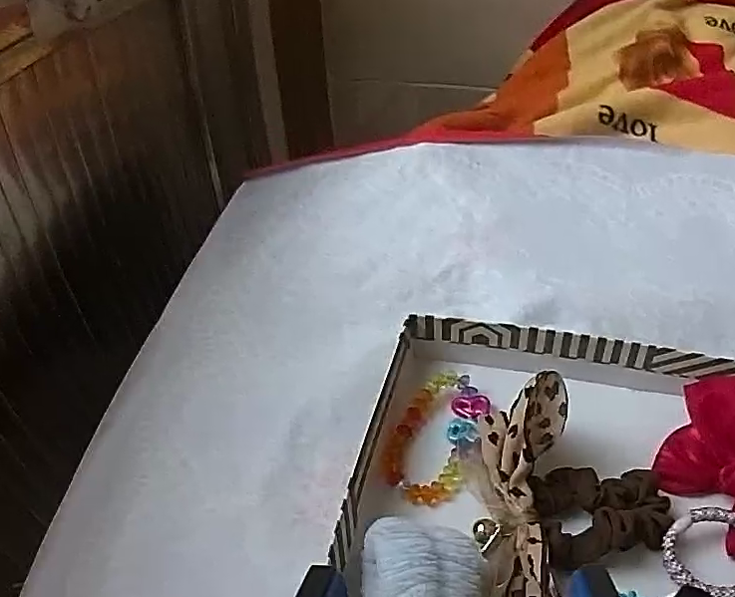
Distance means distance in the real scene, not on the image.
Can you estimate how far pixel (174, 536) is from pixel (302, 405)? Roughly 10.8 cm
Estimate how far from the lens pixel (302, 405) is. Roughly 35.8 cm
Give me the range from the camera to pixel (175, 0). Roughly 53.4 cm
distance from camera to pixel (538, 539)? Roughly 25.4 cm
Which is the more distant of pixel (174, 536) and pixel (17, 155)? Pixel (17, 155)
